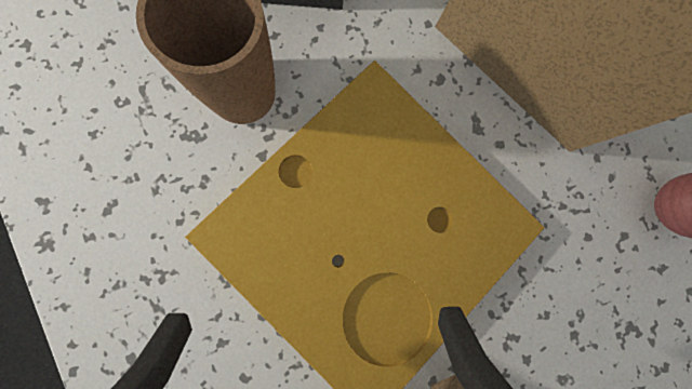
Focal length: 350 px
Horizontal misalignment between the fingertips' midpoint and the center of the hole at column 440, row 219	8.3 centimetres
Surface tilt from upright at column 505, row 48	0°
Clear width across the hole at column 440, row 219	1.5 centimetres
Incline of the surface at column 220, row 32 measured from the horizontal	86°
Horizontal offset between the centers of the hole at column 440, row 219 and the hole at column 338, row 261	6.4 centimetres
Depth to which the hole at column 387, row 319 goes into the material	0.4 centimetres
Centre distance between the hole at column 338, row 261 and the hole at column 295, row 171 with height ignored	5.6 centimetres
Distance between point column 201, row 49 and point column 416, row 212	14.7 centimetres
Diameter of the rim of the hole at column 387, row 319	5.1 centimetres
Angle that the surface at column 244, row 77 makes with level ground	89°
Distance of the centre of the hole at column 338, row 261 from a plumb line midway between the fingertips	2.3 centimetres
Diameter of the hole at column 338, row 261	0.7 centimetres
